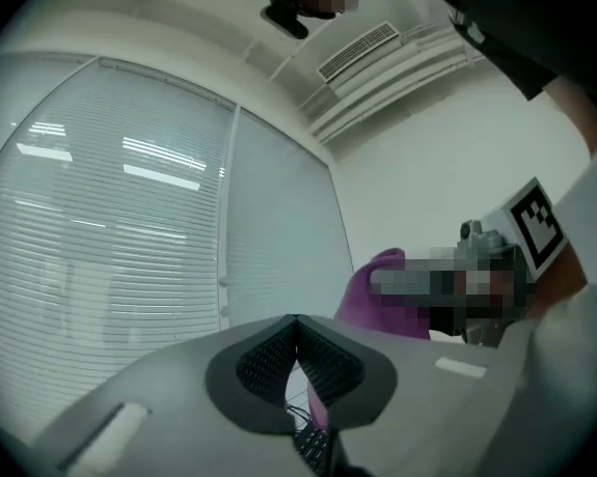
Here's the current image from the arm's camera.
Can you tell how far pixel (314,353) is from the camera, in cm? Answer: About 8.2 cm from the camera.
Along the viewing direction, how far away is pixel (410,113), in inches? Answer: It's about 46.7 in away.
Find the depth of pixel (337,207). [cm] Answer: That's 137.6 cm.
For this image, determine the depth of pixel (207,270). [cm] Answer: The camera is 50.9 cm from pixel (207,270).
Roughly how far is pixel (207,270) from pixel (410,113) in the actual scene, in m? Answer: Looks like 2.201 m.
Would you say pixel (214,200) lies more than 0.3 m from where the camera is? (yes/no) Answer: yes
